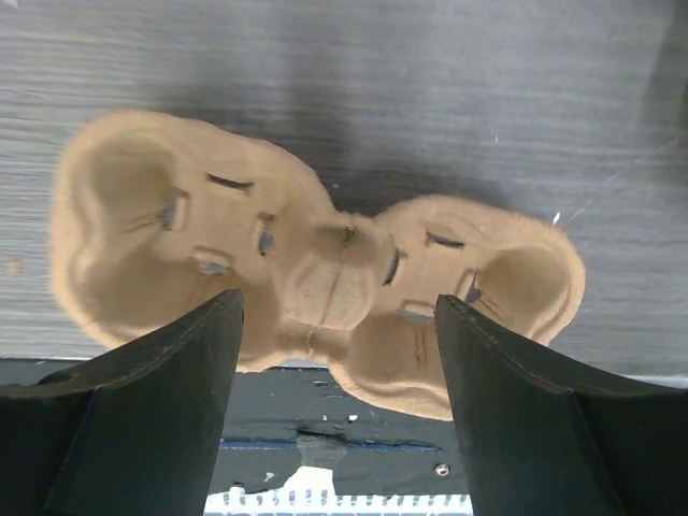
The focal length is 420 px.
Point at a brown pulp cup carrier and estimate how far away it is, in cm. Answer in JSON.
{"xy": [177, 212], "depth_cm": 19.8}
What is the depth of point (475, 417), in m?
0.109
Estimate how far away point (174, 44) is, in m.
0.170
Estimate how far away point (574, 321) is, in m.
0.234
